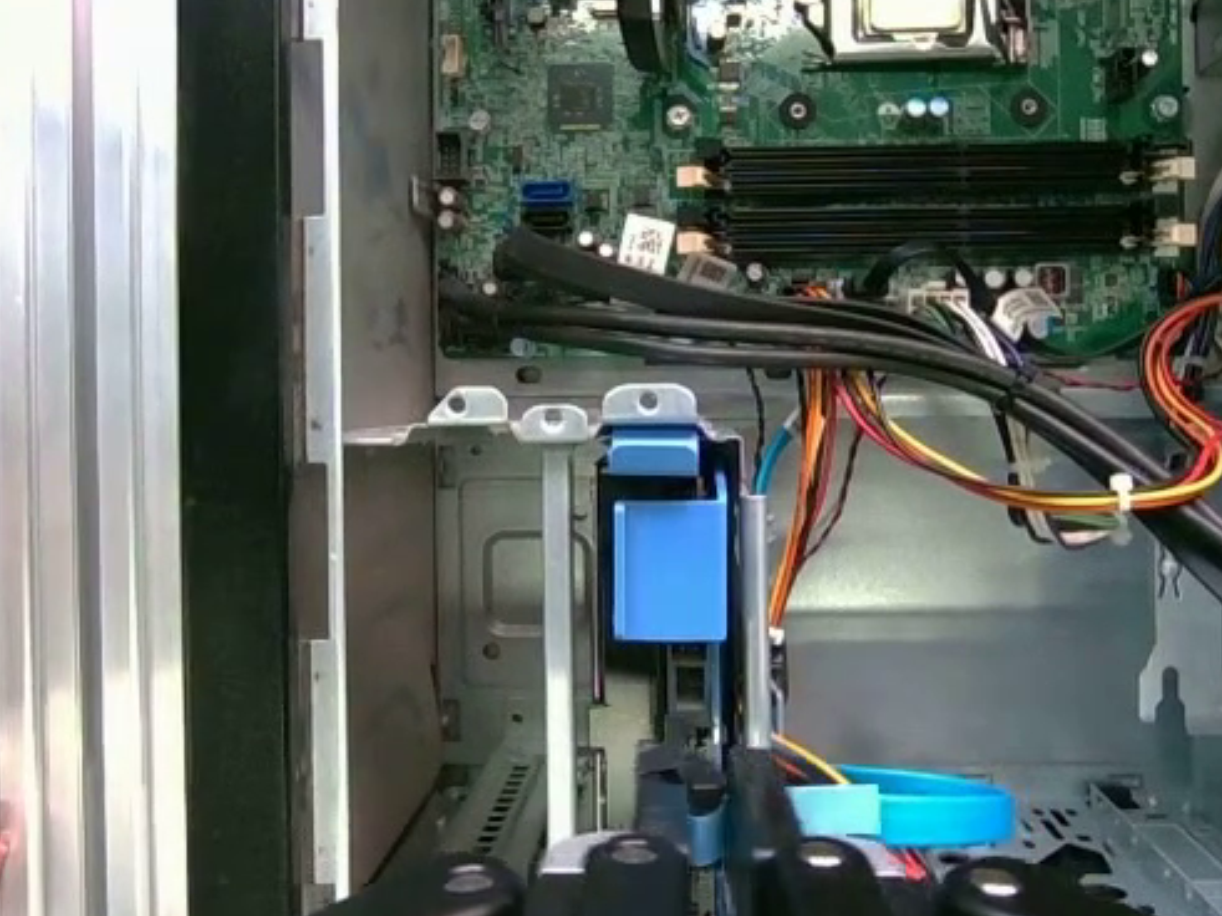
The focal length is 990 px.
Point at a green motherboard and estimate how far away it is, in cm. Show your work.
Pixel: (1004, 13)
Opposite edges: (439, 68), (1180, 68)
Size in the image = 1180 - 439 = 741 px
True size ~ 24.4 cm
Depth = focal length * true size / size in the image = 990 * 24.4 / 741 = 32.6 cm
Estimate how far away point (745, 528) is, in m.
0.196
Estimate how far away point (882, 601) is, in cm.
34.0
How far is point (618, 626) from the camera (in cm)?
18.4
